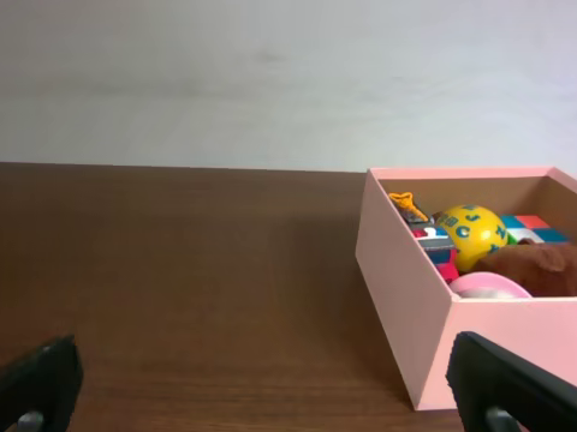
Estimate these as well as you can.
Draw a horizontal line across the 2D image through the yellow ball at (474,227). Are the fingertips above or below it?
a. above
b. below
b. below
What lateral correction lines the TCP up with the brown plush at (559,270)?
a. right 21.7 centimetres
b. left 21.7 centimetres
a. right 21.7 centimetres
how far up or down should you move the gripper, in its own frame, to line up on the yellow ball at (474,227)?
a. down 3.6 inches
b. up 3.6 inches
a. down 3.6 inches
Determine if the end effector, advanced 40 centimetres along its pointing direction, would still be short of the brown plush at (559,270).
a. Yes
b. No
b. No
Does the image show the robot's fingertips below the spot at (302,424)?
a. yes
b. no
b. no
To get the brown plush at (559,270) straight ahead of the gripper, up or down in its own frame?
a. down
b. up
a. down
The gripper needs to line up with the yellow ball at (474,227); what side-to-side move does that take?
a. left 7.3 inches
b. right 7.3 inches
b. right 7.3 inches
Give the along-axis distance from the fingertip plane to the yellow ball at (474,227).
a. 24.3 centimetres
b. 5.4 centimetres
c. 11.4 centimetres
a. 24.3 centimetres
